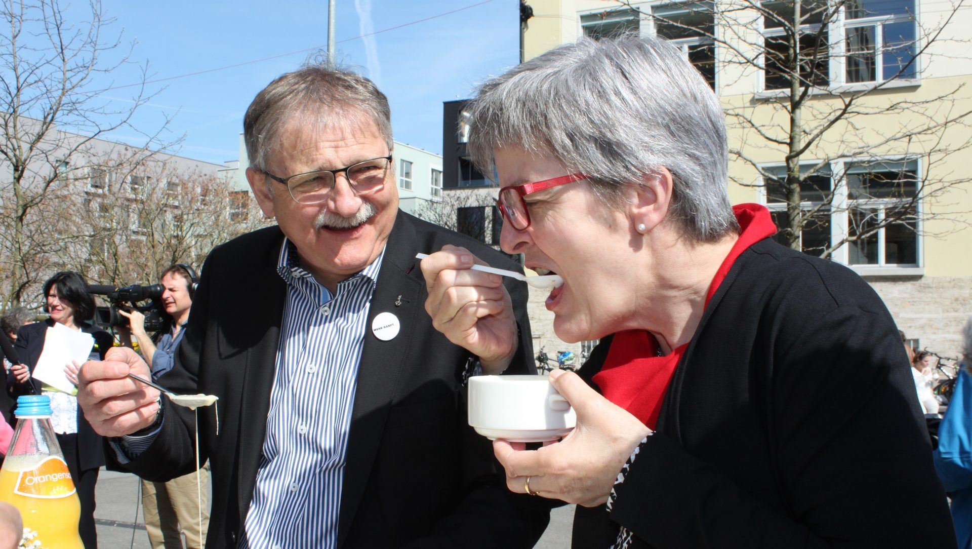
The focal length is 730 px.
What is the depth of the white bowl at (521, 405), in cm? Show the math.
Edge pixels: (467, 412), (575, 412)
Physical size ≈ 19.3 cm
Apparent size = 575 - 467 = 108 px
Depth = focal length * physical size / apparent size = 730 * 19.3 / 108 = 130.5 cm
